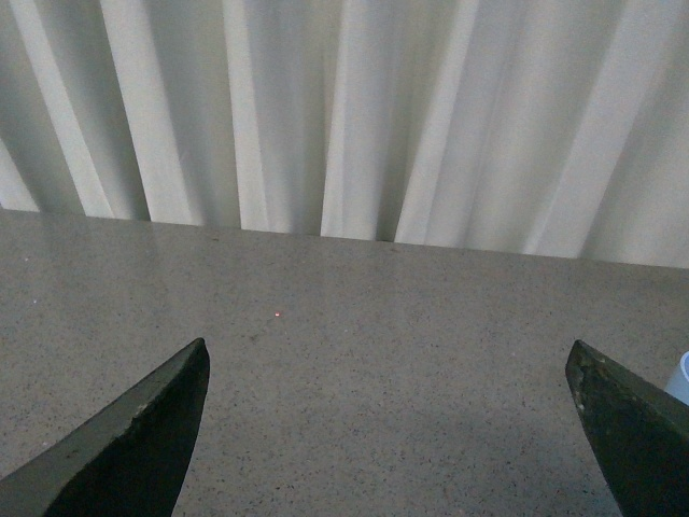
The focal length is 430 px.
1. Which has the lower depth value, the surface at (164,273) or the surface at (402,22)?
the surface at (402,22)
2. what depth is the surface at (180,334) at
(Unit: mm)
484 mm
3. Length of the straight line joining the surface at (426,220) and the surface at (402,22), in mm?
263 mm
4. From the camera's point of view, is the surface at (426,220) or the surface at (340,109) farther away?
the surface at (426,220)
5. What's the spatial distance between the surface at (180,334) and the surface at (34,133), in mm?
467 mm
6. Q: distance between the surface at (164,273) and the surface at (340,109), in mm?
325 mm
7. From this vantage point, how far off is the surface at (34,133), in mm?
681 mm
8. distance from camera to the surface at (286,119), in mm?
594 mm
